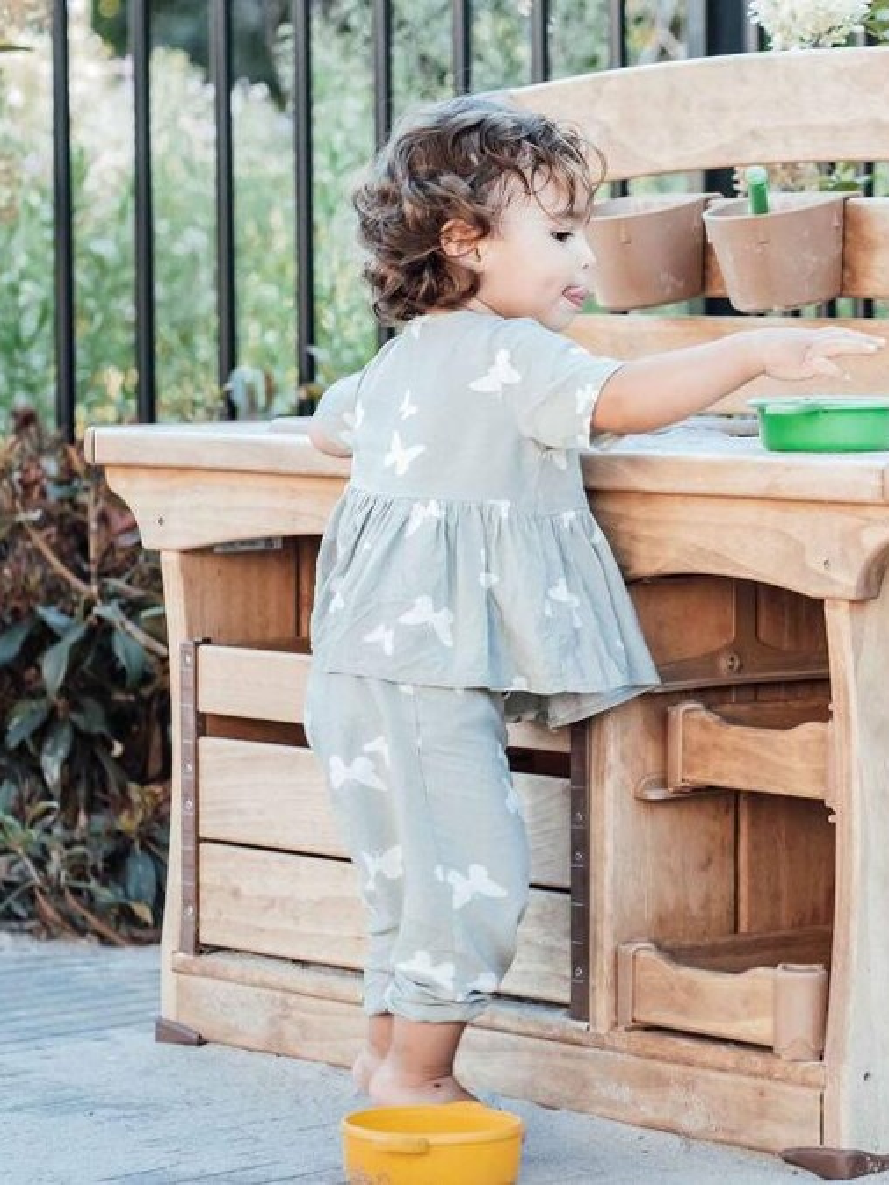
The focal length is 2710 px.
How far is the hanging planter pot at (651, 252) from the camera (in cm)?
355.7
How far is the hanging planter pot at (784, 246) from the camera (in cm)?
341.8
